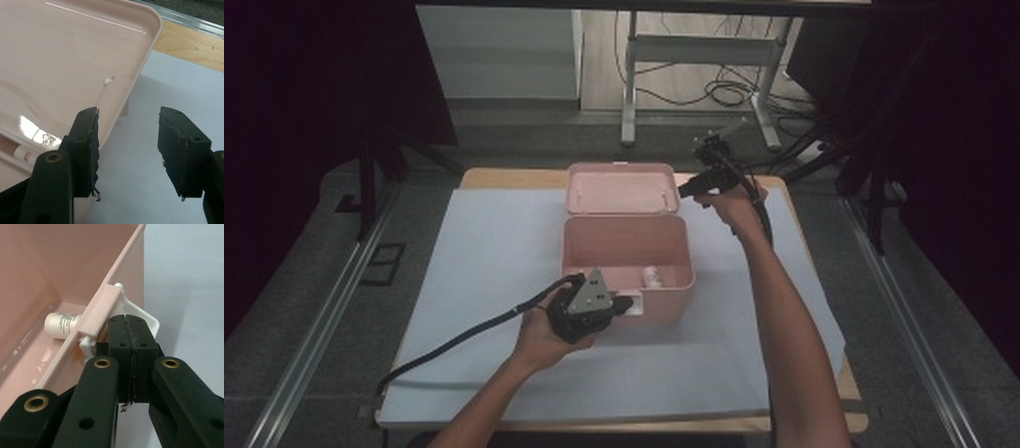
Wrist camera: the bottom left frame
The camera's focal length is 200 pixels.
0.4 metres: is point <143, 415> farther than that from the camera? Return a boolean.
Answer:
False
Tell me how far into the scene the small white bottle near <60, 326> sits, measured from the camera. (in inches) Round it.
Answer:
9
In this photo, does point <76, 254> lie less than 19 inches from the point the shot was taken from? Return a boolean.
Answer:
True
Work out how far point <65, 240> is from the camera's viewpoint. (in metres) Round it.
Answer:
0.21
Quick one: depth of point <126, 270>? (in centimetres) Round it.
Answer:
15
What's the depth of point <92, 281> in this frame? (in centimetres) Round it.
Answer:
24
